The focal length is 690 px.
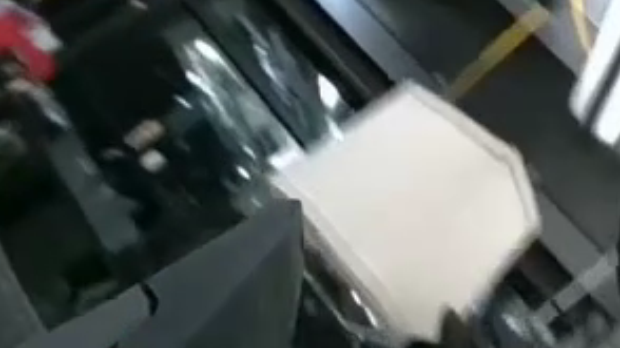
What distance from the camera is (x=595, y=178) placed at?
3522 mm

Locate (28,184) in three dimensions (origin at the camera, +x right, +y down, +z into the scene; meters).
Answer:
(-1.406, 0.043, 3.662)

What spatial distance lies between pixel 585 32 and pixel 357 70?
1.256 m

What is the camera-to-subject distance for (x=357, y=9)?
3824 millimetres

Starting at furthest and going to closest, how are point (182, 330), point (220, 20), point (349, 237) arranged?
point (220, 20), point (349, 237), point (182, 330)

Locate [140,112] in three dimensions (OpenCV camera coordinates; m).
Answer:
(-0.885, -0.331, 3.740)

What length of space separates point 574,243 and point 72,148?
2.413m

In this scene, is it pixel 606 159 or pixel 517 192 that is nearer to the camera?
pixel 517 192

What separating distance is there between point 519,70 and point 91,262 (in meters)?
2.388

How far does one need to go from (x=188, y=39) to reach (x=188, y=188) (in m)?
0.853

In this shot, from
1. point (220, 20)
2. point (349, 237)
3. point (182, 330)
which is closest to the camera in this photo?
point (182, 330)

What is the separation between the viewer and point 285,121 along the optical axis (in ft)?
12.252

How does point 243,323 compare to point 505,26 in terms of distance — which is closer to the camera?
point 243,323

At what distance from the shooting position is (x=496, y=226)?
0.701 meters

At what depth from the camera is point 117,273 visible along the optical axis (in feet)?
6.973

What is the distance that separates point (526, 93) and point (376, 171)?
10.491 feet

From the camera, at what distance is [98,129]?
3.708 m

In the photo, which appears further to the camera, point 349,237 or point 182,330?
point 349,237

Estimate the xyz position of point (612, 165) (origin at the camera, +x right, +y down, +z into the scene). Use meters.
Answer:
(1.640, -0.040, 3.538)

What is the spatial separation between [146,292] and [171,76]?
382.4cm

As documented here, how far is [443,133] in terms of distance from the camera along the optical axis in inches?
28.10

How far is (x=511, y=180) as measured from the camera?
27.16 inches

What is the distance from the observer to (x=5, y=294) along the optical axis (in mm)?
3490
